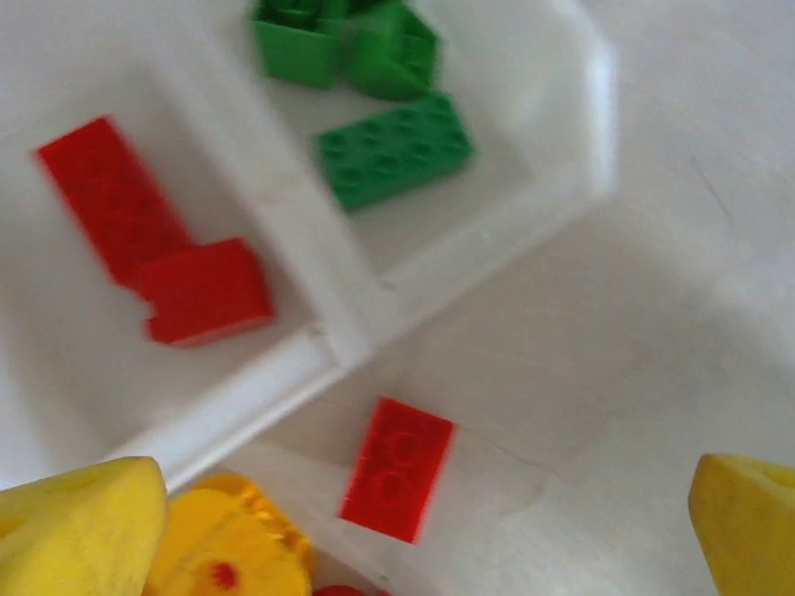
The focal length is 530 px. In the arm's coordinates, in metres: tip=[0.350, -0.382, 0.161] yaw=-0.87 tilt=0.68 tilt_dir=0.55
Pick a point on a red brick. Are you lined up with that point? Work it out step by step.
Red brick: at (397, 464)
Spot straight below the gripper: (388, 438)
Error right in the picture ≈ 0.004 m
Error up in the picture ≈ -0.010 m
Picture right, in the arm's axes = (cos(yaw), sin(yaw)) = (cos(-0.87), sin(-0.87)) = (0.645, -0.764)
Picture up, in the arm's axes = (-sin(yaw), cos(yaw)) = (0.764, 0.645)
Move = error right · picture right + error up · picture up = 0.004 · (0.645, -0.764) + (-0.010) · (0.764, 0.645) = (-0.005, -0.010) m
Goal = tip + move = (0.350, -0.382) + (-0.005, -0.010) = (0.345, -0.392) m
Length of the move = √((-0.005)² + (-0.010)²) = 0.011 m
Lined up (within 0.02 m)? 0.011 < 0.02, so yes
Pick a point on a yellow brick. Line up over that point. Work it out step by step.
Yellow brick: at (223, 553)
Spot straight below the gripper: (388, 438)
Error right in the picture ≈ -0.058 m
Error up in the picture ≈ -0.038 m
Picture right, in the arm's axes = (cos(yaw), sin(yaw)) = (cos(-0.87), sin(-0.87)) = (0.645, -0.764)
Picture up, in the arm's axes = (-sin(yaw), cos(yaw)) = (0.764, 0.645)
Move = error right · picture right + error up · picture up = -0.058 · (0.645, -0.764) + (-0.038) · (0.764, 0.645) = (-0.066, 0.020) m
Goal = tip + move = (0.350, -0.382) + (-0.066, 0.020) = (0.284, -0.362) m
Length of the move = √((-0.066)² + 0.020²) = 0.069 m
Lined up before the move (within 0.02 m)? 0.069 ≥ 0.02, so no
